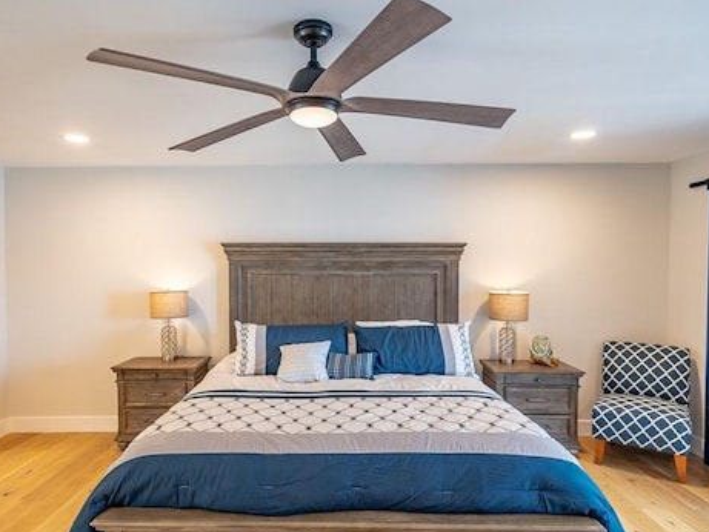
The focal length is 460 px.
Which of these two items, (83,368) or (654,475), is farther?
(83,368)

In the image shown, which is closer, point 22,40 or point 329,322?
point 22,40

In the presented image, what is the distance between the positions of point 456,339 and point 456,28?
7.37 feet

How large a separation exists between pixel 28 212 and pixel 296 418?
10.8 feet

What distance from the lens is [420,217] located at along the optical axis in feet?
13.4

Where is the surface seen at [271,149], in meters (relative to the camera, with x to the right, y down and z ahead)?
(-0.64, -0.87, 3.46)

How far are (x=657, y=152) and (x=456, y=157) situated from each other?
1.54 meters

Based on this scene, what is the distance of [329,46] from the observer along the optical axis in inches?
73.0

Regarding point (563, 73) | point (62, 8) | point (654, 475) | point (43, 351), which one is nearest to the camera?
point (62, 8)

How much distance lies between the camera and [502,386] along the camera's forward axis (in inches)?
142

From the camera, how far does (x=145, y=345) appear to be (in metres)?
3.98

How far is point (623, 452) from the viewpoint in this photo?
12.3 feet

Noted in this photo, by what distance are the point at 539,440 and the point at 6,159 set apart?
431cm

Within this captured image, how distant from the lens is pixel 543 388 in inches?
142

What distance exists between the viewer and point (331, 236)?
4033mm

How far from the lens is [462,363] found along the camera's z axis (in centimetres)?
337

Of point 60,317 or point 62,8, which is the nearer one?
point 62,8

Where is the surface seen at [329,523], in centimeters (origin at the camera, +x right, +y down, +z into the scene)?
(-10, 103, 181)

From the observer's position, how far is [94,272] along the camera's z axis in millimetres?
3954

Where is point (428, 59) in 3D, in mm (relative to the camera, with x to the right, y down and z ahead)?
(310, -885, 2012)

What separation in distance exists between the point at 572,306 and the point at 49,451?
453 centimetres

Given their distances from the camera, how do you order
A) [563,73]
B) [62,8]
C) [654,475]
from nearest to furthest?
1. [62,8]
2. [563,73]
3. [654,475]

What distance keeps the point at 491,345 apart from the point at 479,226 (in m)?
1.05
